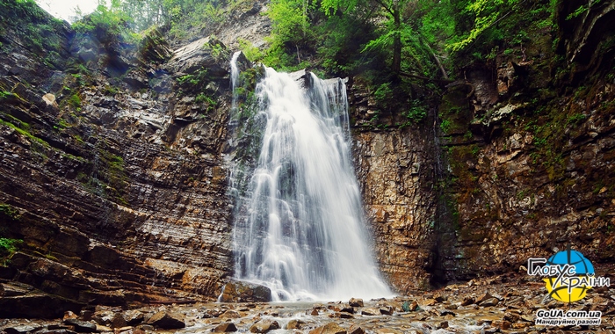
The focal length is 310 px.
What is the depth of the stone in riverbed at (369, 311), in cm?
592.0
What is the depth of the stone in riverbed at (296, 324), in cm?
491.2
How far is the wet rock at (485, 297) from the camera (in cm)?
609.4
